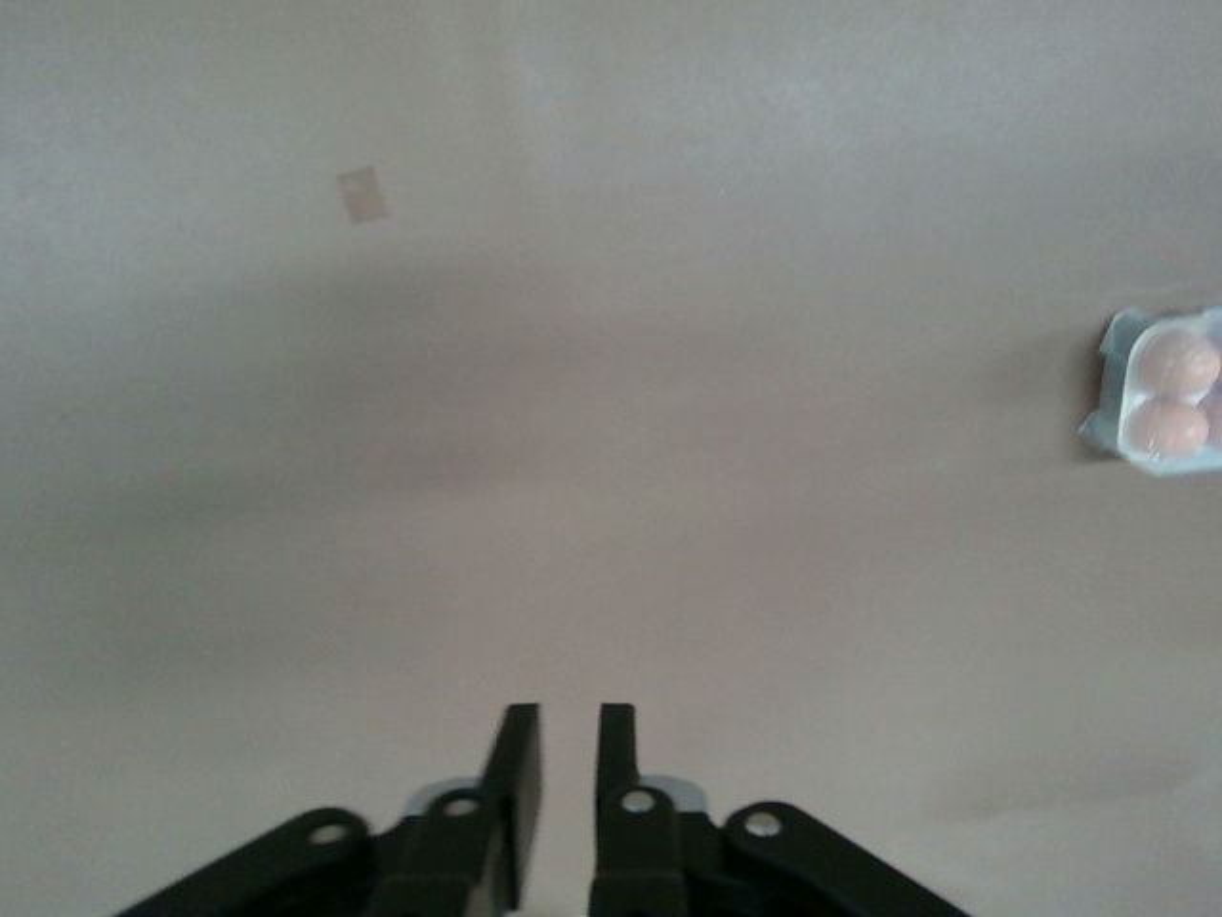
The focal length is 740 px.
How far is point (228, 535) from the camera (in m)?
0.523
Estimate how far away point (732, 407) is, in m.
0.511
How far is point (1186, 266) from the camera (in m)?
0.492
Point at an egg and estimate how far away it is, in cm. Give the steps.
Position in the image: (1177, 362)
Edges: (1179, 329), (1179, 396)
Apparent span = 396 - 329 = 67 px
True span ≈ 4.3 cm
Distance = focal length · true span / apparent span = 740 · 4.3 / 67 = 47.5 cm
